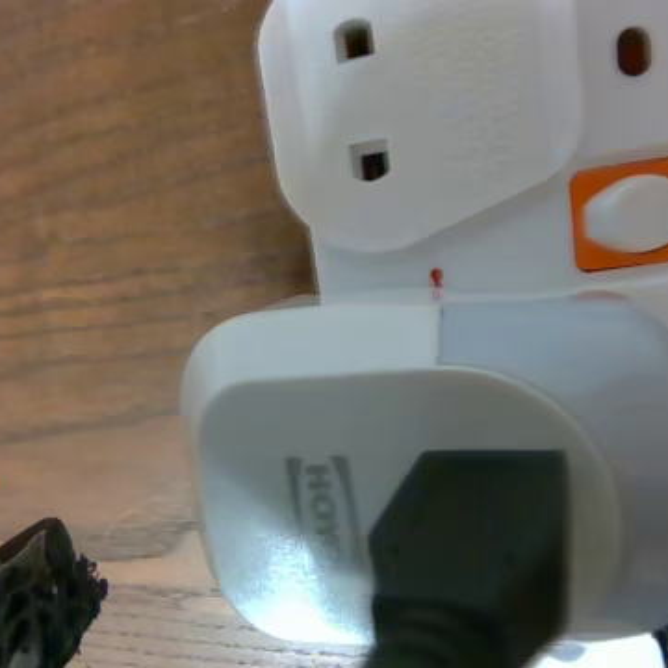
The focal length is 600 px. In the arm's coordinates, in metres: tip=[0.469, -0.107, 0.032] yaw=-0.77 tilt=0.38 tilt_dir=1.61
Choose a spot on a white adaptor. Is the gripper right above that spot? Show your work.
White adaptor: pixel (498, 127)
Spot straight below the gripper: (332, 552)
Gap right in the picture ≈ 0.022 m
Gap up in the picture ≈ 0.065 m
Picture right, in the arm's axes = (cos(yaw), sin(yaw)) = (cos(-0.77), sin(-0.77)) = (0.718, -0.696)
Picture up, in the arm's axes = (-sin(yaw), cos(yaw)) = (0.696, 0.718)
Move = gap right × picture right + gap up × picture up = 0.022 × (0.718, -0.696) + 0.065 × (0.696, 0.718) = (0.061, 0.031) m
Target = tip + move = (0.469, -0.107) + (0.061, 0.031) = (0.530, -0.076) m
Distance to move = √(0.061² + 0.031²) = 0.068 m
Lined up (within 0.02 m)? 0.068 ≥ 0.02, so no
